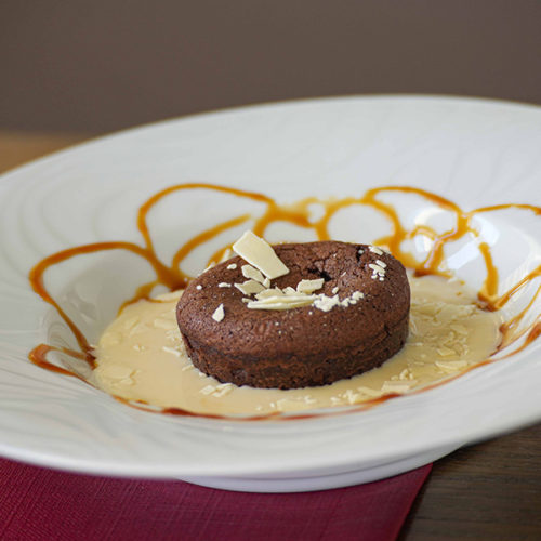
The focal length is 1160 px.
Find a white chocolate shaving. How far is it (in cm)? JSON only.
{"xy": [260, 255], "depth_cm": 38.5}
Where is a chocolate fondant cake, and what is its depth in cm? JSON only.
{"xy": [304, 330], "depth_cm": 35.1}
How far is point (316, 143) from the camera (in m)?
0.482
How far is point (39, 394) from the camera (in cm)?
32.9
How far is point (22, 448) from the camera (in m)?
0.296
